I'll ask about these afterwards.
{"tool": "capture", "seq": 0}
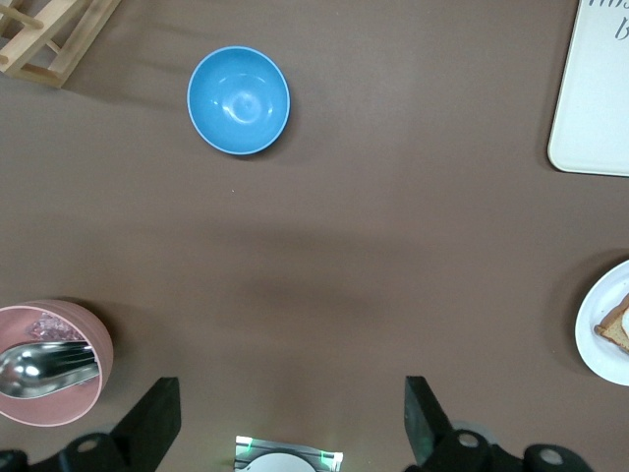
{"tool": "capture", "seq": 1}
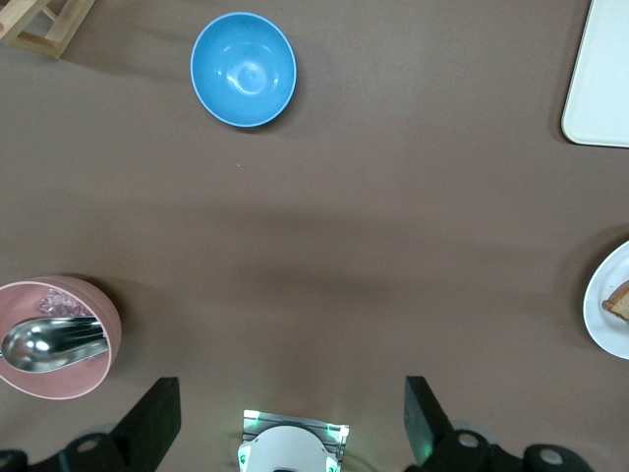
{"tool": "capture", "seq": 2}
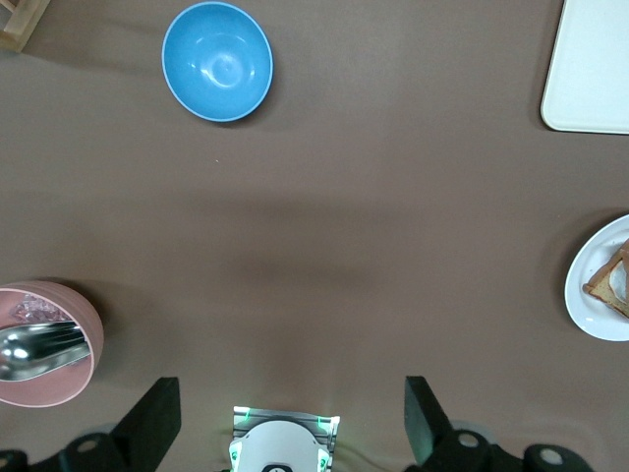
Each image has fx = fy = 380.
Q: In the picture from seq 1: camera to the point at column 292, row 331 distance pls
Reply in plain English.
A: The depth of the point at column 292, row 331 is 0.637 m.
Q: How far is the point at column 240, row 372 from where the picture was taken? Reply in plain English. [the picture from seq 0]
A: The distance between the lens and the point at column 240, row 372 is 0.644 m.
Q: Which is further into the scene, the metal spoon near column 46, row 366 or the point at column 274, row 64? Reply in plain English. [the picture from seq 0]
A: For the metal spoon near column 46, row 366 versus the point at column 274, row 64, the deeper object is the metal spoon near column 46, row 366.
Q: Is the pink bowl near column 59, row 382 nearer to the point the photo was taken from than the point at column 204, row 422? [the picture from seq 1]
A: yes
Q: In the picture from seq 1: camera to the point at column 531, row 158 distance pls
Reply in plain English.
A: The point at column 531, row 158 lies at roughly 0.547 m from the camera.
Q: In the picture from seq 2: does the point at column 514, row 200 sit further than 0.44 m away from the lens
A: yes
